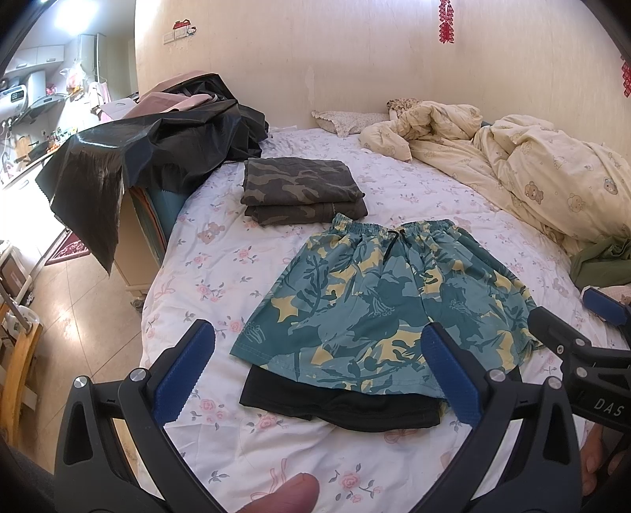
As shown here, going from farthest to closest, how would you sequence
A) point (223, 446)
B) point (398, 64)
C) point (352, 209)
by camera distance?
point (398, 64), point (352, 209), point (223, 446)

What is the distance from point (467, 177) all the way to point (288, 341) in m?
0.840

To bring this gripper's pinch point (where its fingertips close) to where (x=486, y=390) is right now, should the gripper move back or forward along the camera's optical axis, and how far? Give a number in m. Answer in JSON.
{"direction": "back", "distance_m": 0.076}

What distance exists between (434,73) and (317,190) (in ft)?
5.648

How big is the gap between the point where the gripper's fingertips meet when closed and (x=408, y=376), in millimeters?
183

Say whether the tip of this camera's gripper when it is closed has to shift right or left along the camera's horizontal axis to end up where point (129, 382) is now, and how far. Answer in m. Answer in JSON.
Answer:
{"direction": "left", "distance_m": 0.064}

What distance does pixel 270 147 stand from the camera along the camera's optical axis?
109.4 cm

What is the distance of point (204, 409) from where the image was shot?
0.221m

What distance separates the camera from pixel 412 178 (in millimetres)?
762

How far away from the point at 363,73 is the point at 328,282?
1.592 metres

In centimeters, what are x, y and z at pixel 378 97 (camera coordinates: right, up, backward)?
(43.3, 111.0, -142.6)

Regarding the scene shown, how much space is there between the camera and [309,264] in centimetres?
42.2

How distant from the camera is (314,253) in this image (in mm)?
442

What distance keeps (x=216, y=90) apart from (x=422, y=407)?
1.609 metres

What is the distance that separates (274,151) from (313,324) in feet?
3.112

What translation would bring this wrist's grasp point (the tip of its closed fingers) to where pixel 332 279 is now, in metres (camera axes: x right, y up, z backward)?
(0.027, -0.006, -0.278)

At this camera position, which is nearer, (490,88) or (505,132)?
(505,132)

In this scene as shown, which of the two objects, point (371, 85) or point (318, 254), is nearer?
point (318, 254)

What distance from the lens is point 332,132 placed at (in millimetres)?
1305

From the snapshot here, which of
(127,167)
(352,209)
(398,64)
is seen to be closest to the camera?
(127,167)

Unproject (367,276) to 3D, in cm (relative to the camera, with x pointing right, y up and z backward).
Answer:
(8.3, -3.6, -39.5)

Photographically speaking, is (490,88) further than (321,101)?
No

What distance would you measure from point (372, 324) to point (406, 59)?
185.4 cm

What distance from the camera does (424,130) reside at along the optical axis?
3.063 feet

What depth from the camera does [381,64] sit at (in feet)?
4.155

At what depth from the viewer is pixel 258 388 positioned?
24.7cm

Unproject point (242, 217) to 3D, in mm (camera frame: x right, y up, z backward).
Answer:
(-173, 86, -543)
